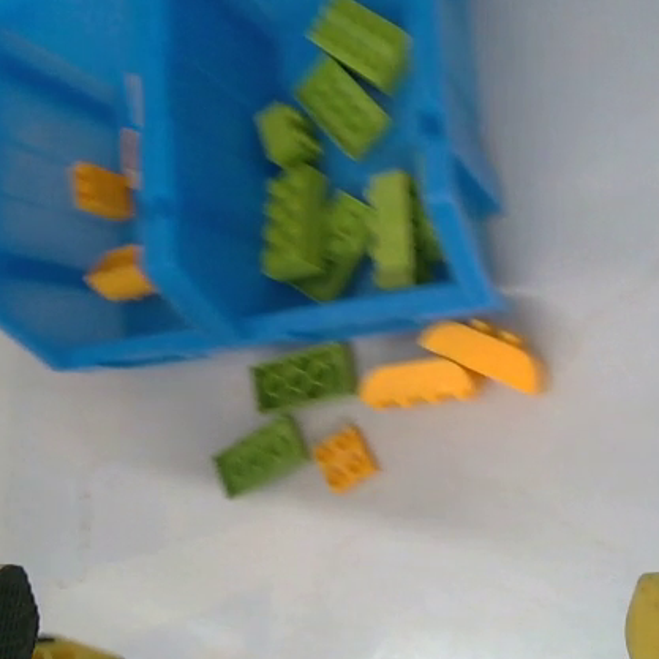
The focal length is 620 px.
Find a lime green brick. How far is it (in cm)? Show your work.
Location: (275, 448)
Opposite edges: (248, 435), (273, 479)
Size in the image = sqrt((273 - 248)**2 + (479 - 435)**2) = 51 px
True size ~ 3.3 cm
Distance = focal length * true size / size in the image = 620 * 3.3 / 51 = 40.1 cm
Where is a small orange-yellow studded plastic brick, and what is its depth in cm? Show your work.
Location: (345, 459)
Opposite edges: (330, 437), (359, 482)
Size in the image = sqrt((359 - 330)**2 + (482 - 437)**2) = 54 px
True size ~ 3.2 cm
Distance = focal length * true size / size in the image = 620 * 3.2 / 54 = 36.7 cm
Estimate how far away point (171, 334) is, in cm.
37.7
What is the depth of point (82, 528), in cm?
49.0
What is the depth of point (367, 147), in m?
0.368
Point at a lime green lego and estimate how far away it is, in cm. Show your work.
Location: (331, 95)
Opposite edges: (321, 128), (361, 88)
Size in the image = sqrt((361 - 321)**2 + (128 - 88)**2) = 57 px
True size ~ 3.3 cm
Distance = focal length * true size / size in the image = 620 * 3.3 / 57 = 35.9 cm
